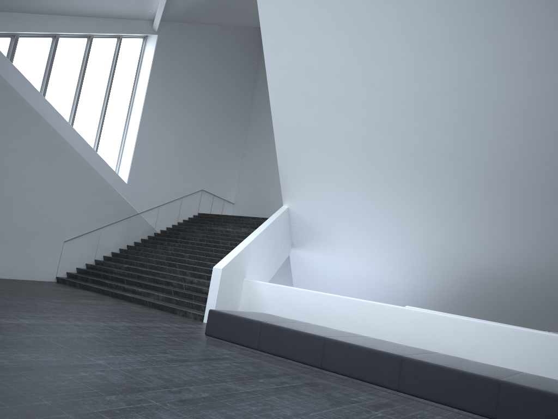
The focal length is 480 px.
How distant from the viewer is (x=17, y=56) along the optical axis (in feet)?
45.2

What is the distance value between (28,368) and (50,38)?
12.8 m

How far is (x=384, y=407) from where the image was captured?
18.6 feet

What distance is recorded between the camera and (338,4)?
10.2m

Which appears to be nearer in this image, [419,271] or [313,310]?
[313,310]

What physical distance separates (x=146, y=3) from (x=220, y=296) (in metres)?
10.8

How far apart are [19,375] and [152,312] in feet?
22.0

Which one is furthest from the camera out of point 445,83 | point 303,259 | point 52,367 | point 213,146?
point 213,146

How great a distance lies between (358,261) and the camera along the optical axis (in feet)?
52.5

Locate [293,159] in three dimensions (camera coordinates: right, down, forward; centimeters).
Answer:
(46, -153, 1484)

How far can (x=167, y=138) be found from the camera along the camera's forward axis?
19701 mm

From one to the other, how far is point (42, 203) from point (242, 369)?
34.4 feet

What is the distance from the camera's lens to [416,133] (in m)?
11.0

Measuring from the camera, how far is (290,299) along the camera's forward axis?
11.8 meters

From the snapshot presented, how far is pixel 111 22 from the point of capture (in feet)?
53.2

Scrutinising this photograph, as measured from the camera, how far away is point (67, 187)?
1514cm

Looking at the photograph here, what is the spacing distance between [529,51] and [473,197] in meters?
3.70

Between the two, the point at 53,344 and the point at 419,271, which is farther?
the point at 419,271

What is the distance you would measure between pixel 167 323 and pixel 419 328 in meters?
5.11

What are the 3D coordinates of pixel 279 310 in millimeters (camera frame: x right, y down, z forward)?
(20, 2497, 11937)

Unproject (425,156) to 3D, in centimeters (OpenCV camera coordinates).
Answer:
(341, -122, 1123)

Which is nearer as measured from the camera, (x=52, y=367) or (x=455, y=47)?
(x=52, y=367)

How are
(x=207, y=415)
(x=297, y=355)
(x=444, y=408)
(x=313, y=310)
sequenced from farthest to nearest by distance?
(x=313, y=310) → (x=297, y=355) → (x=444, y=408) → (x=207, y=415)
